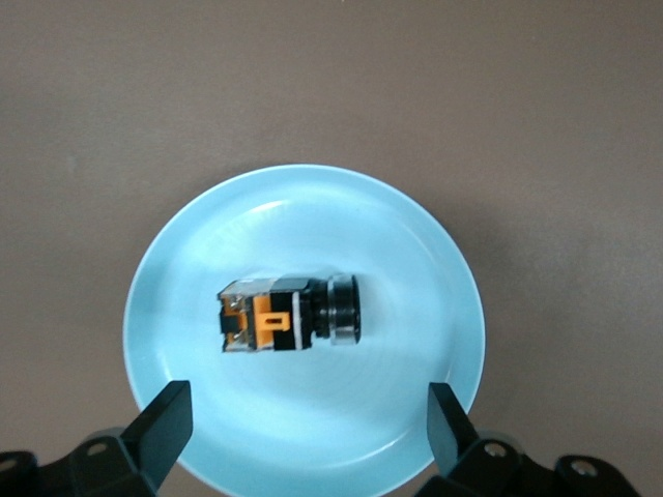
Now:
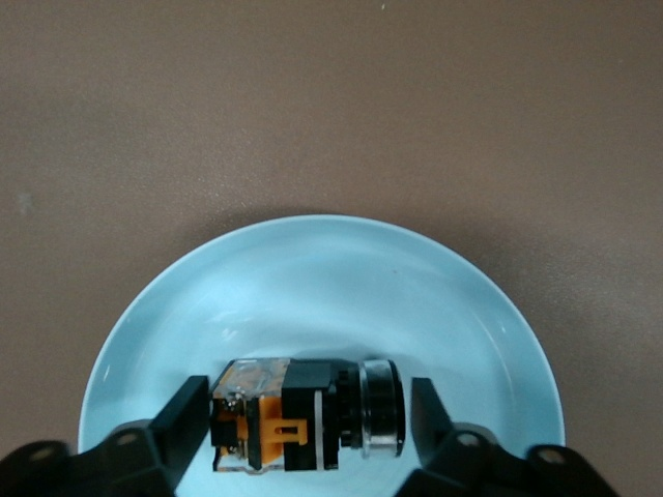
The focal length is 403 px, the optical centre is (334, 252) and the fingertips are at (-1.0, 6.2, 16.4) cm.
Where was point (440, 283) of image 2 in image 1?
[393, 218]
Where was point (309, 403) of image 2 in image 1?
[290, 300]
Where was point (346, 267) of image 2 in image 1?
[319, 207]
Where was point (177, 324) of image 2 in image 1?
[192, 254]
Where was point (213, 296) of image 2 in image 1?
[218, 232]
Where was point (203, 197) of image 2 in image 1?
[208, 155]
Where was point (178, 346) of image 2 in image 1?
[194, 271]
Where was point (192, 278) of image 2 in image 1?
[201, 217]
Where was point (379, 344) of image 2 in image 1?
[347, 266]
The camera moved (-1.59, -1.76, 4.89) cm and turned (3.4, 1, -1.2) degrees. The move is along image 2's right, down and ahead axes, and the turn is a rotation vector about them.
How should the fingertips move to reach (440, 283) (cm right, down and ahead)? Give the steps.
In image 1: (393, 218)
Lens distortion: small
With the camera's turn undone = (393, 218) rotated by (-3.4, -1, 1.2) degrees = (386, 243)
Parallax in x = 386 − 440 = -54 px
Pixels from centre = 386 − 334 = 52 px
Depth = (focal length × move right − pixels from centre × move ahead) ÷ parallax = (403 × (-1.59) − 52 × 4.89) ÷ (-54) = (-640.77 − 254.28) ÷ (-54) = -895.05 ÷ (-54) = 16.6 cm
Right of the camera = (x − centre x) × depth ÷ focal length = (440 − 334) × 16.6 ÷ 403 = 4.4 cm
Down from the camera = (y − centre y) × depth ÷ focal length = (283 − 252) × 16.6 ÷ 403 = 1.3 cm
From the fingertips = (right, down, depth) − fingertips = (4.4, 1.3, 16.6) − (-1.0, 6.2, 16.4) = (5.4, -4.9, 0.2) cm
Between the fingers? no
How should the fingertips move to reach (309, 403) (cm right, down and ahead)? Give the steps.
In image 1: (290, 300)
Lens distortion: small
With the camera's turn undone = (290, 300) rotated by (-3.4, -1, 1.2) degrees = (281, 324)
Parallax in y = 324 − 403 = -79 px
Pixels from centre = 324 − 252 = 72 px
Depth = (focal length × move down − pixels from centre × move ahead) ÷ parallax = (403 × (-1.76) − 72 × 4.89) ÷ (-79) = (-709.28 − 352.08) ÷ (-79) = -1061.36 ÷ (-79) = 13.4 cm
Right of the camera = (x − centre x) × depth ÷ focal length = (309 − 334) × 13.4 ÷ 403 = -0.8 cm
Down from the camera = (y − centre y) × depth ÷ focal length = (403 − 252) × 13.4 ÷ 403 = 5.0 cm
From the fingertips = (right, down, depth) − fingertips = (-0.8, 5.0, 13.4) − (-1.0, 6.2, 16.4) = (0.2, -1.2, -3.0) cm
Between the fingers? maybe
